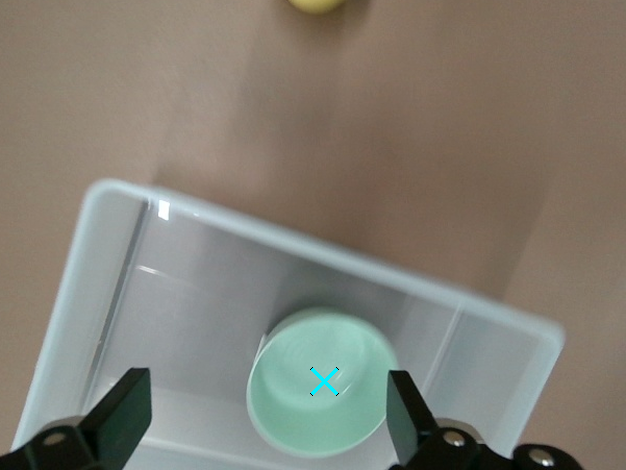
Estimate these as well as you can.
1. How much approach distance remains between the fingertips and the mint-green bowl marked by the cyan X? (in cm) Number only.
17.2
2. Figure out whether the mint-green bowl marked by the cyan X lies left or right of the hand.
right
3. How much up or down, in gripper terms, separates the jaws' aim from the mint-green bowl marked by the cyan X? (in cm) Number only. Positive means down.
8.7
